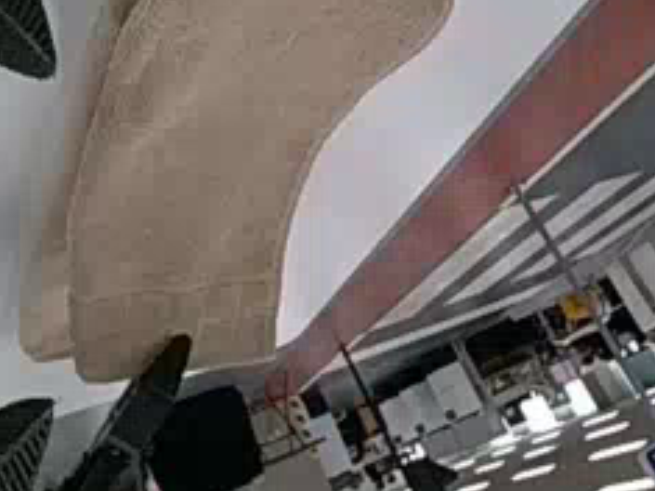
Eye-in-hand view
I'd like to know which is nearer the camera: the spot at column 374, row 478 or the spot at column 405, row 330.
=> Going with the spot at column 405, row 330.
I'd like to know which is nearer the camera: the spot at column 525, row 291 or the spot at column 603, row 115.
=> Going with the spot at column 603, row 115.
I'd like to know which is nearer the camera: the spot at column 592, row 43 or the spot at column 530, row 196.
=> Going with the spot at column 592, row 43.
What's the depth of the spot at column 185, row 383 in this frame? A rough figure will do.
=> I'd estimate 4.7 m.
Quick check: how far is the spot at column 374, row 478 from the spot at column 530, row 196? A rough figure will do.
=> Roughly 7.6 m.
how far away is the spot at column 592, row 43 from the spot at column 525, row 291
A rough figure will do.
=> Straight line: 5.6 m.
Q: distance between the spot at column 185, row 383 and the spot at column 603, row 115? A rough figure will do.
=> About 3.4 m.
